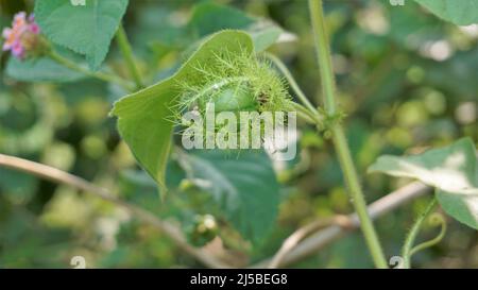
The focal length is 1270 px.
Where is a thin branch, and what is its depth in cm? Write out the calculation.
Position in the image: (354, 224)
Opposite edges: (252, 267), (426, 186)
Size in pixels = sqrt((426 - 252)**2 + (267 - 186)**2) = 192 px
True size ~ 9.4 cm
Distance from the camera = focal length * true size / size in pixels = 1270 * 9.4 / 192 = 62.2 cm
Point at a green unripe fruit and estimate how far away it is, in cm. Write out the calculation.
Position in the image: (232, 100)
Opposite edges: (200, 102), (254, 99)
Size in pixels = sqrt((254 - 200)**2 + (102 - 99)**2) = 54 px
True size ~ 1.8 cm
Distance from the camera = focal length * true size / size in pixels = 1270 * 1.8 / 54 = 42.3 cm
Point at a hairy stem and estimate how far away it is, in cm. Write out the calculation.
Position in the image: (89, 72)
Opposite edges: (48, 54), (131, 87)
Size in pixels = sqrt((131 - 48)**2 + (87 - 54)**2) = 89 px
True size ~ 3.9 cm
Distance from the camera = focal length * true size / size in pixels = 1270 * 3.9 / 89 = 55.7 cm
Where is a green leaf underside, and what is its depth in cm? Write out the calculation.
Position in the image: (160, 105)
Opposite edges: (131, 148), (226, 31)
Size in pixels = sqrt((226 - 131)**2 + (148 - 31)**2) = 151 px
True size ~ 5.4 cm
Distance from the camera = focal length * true size / size in pixels = 1270 * 5.4 / 151 = 45.4 cm
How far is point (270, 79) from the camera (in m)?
0.44
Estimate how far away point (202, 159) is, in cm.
61.9
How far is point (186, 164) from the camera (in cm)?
60.8
